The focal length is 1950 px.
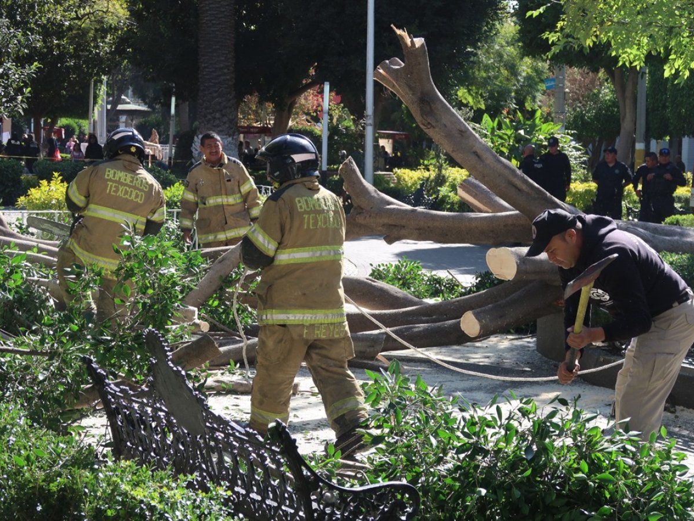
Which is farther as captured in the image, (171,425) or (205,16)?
(205,16)

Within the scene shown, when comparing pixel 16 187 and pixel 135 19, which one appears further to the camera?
pixel 135 19

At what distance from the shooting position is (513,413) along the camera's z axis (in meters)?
7.45

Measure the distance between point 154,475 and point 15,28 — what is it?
3385cm

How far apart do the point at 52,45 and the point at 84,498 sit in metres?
52.3

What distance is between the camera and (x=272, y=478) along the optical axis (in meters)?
6.99

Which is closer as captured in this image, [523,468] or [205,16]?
[523,468]

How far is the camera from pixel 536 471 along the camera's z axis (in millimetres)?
7043

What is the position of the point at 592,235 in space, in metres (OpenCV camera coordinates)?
(1.18, -0.12, 9.34)

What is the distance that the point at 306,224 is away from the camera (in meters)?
10.4

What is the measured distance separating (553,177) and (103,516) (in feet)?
77.9

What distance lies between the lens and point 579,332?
9.18 metres

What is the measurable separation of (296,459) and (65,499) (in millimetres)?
1400

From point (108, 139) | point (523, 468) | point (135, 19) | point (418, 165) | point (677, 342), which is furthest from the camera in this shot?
point (418, 165)

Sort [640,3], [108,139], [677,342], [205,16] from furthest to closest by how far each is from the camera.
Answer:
1. [205,16]
2. [640,3]
3. [108,139]
4. [677,342]

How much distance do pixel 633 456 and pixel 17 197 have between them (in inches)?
1719

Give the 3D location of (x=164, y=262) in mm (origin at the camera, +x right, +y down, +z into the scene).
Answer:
(-1034, 12, 11024)

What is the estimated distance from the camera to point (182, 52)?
56033 millimetres

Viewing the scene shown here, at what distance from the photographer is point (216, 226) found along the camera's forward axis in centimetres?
1830

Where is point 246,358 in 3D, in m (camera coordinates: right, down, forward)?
(-0.75, 0.74, 14.63)

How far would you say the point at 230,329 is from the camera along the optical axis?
15.5 metres

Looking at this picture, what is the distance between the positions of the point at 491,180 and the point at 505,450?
8.17 metres

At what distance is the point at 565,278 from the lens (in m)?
9.87
